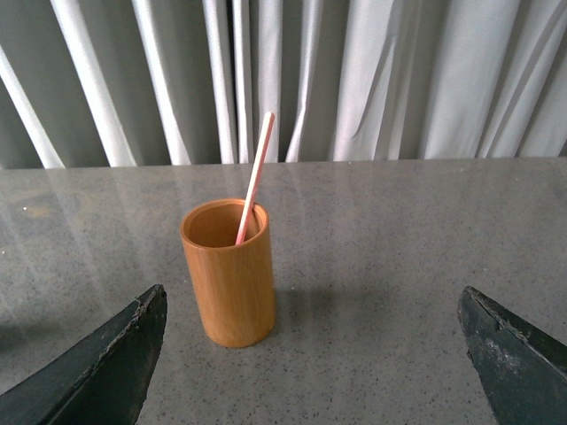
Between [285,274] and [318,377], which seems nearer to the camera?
[318,377]

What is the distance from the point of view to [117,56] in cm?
61.8

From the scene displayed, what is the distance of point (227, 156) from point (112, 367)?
0.66 metres

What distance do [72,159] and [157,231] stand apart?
0.35m

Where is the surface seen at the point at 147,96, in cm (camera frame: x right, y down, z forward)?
(-25.9, -22.8, 66.9)

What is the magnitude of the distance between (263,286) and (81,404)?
0.891 feet

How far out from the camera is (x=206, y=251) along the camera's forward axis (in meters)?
0.29

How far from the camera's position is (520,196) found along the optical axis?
587mm

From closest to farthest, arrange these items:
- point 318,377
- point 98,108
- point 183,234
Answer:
point 183,234 → point 318,377 → point 98,108

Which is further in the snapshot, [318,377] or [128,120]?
[128,120]

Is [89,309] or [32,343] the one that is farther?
[89,309]

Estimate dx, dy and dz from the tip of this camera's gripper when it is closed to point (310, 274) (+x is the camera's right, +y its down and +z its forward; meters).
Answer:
(0.026, 0.051, 0.345)

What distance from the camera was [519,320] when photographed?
8.4 centimetres

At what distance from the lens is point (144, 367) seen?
3.38 inches

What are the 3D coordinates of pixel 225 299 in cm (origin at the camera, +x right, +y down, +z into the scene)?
(-5.2, 7.6, 31.8)

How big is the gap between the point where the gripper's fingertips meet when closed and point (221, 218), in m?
0.27

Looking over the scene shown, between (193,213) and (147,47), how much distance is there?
40.4 centimetres

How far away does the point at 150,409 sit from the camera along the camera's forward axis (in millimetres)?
307

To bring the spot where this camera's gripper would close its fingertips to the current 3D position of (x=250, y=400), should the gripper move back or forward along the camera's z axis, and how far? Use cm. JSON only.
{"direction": "forward", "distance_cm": 21.3}

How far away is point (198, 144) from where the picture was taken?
2.340 feet

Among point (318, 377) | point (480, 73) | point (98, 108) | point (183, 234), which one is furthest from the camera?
point (98, 108)

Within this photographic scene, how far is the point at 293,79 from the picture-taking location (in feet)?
2.06

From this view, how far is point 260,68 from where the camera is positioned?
606mm

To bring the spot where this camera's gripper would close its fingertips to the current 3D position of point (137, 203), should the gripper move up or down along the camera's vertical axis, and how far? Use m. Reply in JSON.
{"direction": "up", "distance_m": 0.045}

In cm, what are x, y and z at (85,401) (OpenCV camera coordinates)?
(-3.7, 3.4, 6.4)

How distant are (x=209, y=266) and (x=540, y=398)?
253 millimetres

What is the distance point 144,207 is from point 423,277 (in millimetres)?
441
